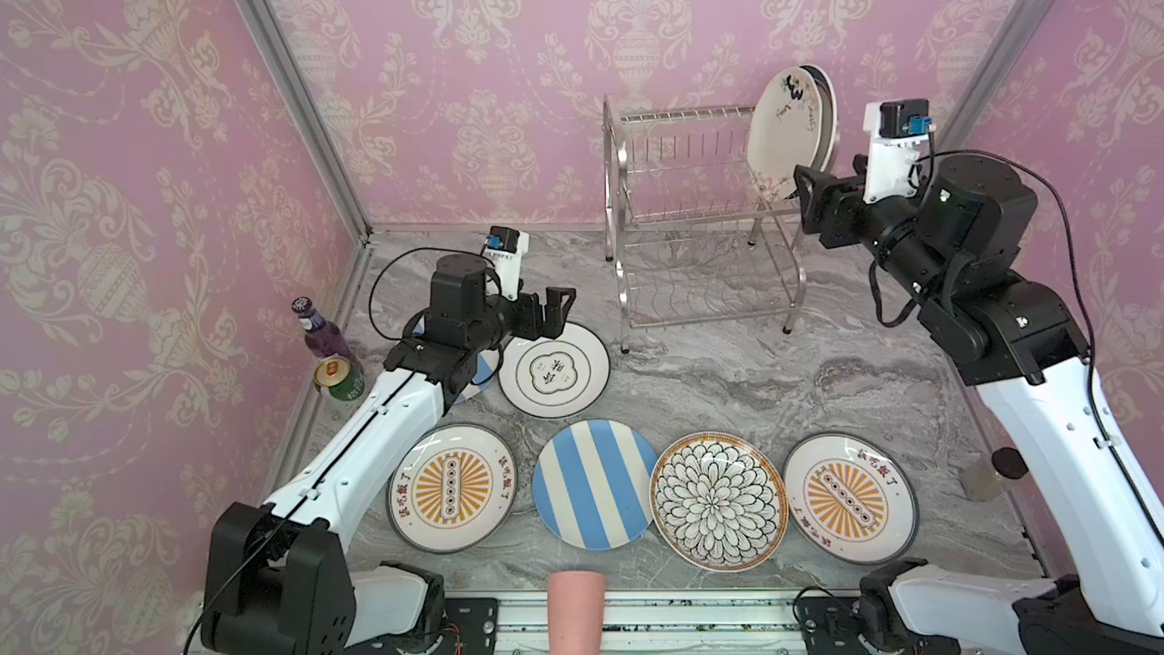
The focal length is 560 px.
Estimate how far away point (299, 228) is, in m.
1.043
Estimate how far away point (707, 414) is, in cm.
96.1
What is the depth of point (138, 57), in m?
0.681
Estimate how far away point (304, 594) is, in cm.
40.4
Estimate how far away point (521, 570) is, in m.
0.805
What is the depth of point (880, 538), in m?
0.824
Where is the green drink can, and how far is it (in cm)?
(343, 379), 88.1 cm
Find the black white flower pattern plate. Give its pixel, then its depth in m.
(719, 500), 0.860 m
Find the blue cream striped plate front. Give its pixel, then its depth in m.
(595, 484), 0.882 m
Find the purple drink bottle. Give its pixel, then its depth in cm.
(323, 337), 89.5 cm
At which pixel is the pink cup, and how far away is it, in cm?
(577, 601), 72.3 cm
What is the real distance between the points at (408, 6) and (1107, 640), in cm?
108.4
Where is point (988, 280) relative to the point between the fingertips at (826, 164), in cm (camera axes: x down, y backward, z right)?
12.9, 16.6, 6.6
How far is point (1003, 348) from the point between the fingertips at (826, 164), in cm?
28.4
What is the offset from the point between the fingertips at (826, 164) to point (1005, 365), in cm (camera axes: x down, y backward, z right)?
19.2, 21.4, 4.6
